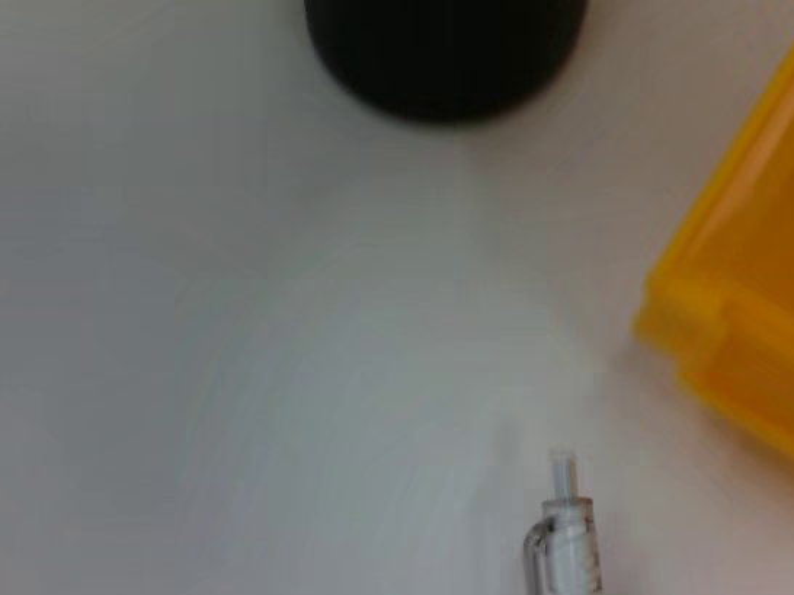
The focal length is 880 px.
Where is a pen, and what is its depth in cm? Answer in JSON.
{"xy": [562, 559], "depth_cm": 19.7}
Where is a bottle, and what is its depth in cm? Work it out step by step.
Pixel: (439, 61)
Endpoints: (323, 61), (564, 61)
Apparent size = 564 − 323 = 241 px
True size ≈ 6.7 cm
Depth = focal length × true size ÷ apparent size = 880 × 6.7 ÷ 241 = 24.5 cm
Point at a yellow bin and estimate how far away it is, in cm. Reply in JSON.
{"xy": [736, 290], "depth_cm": 16.5}
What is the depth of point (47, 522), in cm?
22.1
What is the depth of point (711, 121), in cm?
24.7
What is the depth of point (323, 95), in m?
0.25
